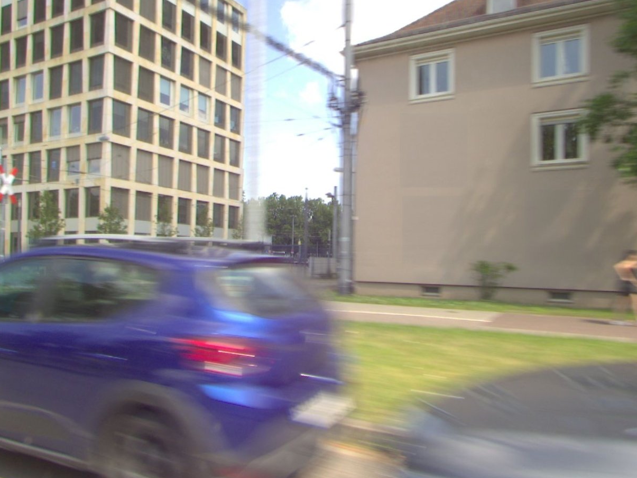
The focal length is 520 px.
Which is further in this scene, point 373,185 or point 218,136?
point 218,136

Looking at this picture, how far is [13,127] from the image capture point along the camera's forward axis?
50264mm

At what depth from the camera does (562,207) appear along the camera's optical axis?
18928 mm

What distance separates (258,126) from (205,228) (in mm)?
44327

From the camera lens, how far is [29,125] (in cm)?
4901

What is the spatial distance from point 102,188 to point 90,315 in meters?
44.1

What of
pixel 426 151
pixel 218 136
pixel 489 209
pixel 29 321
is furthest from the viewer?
pixel 218 136

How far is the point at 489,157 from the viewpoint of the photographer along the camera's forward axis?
19898mm

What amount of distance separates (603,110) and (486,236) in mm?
6096

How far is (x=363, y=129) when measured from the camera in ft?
73.2

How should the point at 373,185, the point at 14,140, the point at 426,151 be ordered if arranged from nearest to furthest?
1. the point at 373,185
2. the point at 426,151
3. the point at 14,140

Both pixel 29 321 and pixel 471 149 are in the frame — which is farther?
pixel 471 149

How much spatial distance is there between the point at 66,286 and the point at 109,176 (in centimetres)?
4415

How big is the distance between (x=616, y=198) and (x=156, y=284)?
18.7 meters

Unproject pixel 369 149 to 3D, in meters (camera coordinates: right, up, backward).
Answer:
(2.15, 3.66, -22.17)

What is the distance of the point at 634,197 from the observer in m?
17.8

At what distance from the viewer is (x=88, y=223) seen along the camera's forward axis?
147 ft

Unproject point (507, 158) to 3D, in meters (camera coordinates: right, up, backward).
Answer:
(6.98, 2.86, -19.60)

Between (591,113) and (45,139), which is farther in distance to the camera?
(45,139)

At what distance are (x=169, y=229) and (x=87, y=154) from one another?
992 cm

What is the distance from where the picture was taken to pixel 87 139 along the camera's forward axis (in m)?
44.9

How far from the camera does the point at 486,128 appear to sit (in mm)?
19994

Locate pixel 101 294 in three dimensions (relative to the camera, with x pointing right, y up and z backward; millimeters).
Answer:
(-1516, -372, -3554)
